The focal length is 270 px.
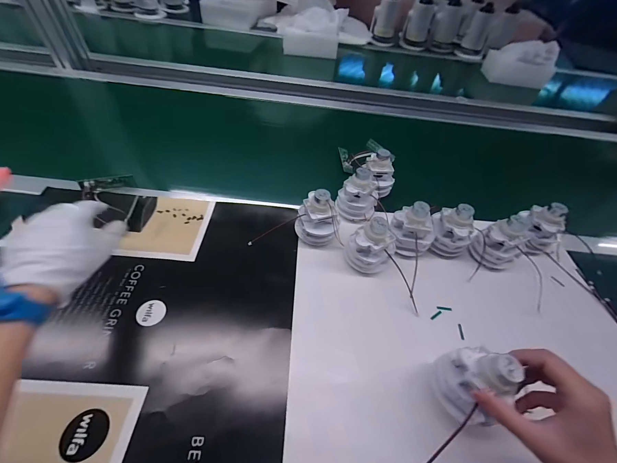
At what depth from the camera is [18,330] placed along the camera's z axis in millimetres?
208

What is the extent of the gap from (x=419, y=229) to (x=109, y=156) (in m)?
1.035

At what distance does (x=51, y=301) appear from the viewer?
0.237 meters

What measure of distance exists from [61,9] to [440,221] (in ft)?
3.579

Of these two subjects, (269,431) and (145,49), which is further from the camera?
(145,49)

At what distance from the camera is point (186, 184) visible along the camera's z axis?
1.048 metres

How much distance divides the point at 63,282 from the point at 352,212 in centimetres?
37.6

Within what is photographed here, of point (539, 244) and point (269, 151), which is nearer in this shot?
point (539, 244)

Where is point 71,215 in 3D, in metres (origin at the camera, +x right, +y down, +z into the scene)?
(-0.258, -0.018, 0.294)

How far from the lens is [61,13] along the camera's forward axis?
73.1 cm

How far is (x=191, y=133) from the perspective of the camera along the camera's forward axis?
3.257 ft

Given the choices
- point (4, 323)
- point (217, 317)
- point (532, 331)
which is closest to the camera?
point (4, 323)

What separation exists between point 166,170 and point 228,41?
2.421 ft

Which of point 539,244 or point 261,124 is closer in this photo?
point 539,244

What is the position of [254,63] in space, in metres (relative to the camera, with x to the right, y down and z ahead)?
(-0.282, -0.879, 1.412)

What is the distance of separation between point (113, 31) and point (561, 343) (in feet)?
6.077

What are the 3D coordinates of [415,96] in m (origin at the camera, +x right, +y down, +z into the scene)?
(0.355, -0.447, 0.895)

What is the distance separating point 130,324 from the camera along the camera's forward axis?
0.334m

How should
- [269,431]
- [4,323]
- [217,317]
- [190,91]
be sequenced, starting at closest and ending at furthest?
[4,323] < [269,431] < [217,317] < [190,91]

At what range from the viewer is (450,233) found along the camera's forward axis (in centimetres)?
42.3

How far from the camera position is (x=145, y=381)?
0.984 ft

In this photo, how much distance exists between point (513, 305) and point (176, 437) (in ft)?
1.611

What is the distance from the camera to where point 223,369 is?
313 millimetres
